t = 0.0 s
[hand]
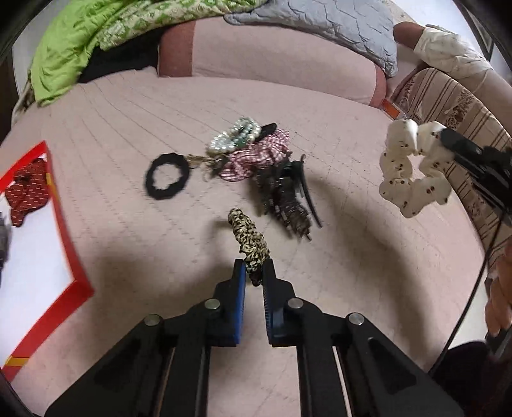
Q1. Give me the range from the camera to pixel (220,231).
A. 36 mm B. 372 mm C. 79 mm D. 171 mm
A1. D

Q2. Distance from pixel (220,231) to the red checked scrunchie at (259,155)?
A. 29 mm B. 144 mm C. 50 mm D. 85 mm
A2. D

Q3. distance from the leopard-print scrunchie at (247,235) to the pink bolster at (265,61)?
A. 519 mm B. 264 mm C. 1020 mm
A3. A

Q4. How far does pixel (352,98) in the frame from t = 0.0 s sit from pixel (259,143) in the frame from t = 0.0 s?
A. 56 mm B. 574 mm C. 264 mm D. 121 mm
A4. B

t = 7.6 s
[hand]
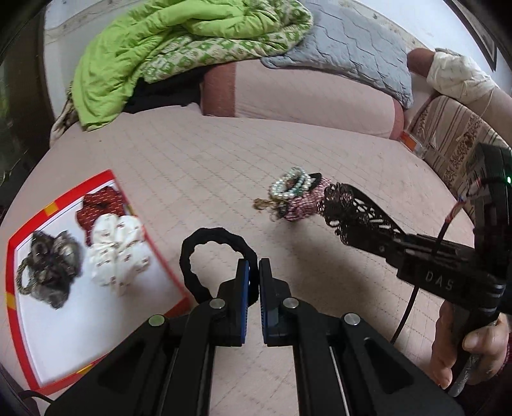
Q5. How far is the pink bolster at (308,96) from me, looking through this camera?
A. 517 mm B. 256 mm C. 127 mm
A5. A

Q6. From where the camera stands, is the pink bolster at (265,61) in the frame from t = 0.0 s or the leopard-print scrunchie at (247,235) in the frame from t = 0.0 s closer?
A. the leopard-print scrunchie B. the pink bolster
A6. A

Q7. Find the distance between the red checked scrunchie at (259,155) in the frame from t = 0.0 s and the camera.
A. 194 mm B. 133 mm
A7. A

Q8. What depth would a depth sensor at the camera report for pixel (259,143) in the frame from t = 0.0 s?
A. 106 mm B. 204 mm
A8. B

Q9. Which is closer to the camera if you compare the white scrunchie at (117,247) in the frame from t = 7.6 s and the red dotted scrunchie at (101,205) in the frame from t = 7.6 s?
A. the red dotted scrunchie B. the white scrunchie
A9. B

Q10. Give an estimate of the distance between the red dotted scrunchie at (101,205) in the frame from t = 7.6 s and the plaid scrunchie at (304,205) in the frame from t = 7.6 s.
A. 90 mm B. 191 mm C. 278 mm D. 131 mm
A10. C

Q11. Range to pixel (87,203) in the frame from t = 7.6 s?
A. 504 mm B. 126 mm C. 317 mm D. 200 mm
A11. D

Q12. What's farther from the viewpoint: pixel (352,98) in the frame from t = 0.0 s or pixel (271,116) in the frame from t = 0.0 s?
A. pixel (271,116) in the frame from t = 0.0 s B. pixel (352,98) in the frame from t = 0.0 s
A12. B

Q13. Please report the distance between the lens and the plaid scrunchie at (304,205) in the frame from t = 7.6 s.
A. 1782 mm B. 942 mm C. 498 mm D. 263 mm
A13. D

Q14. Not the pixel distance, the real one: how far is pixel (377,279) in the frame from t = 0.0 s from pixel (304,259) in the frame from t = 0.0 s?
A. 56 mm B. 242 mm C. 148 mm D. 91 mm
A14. D

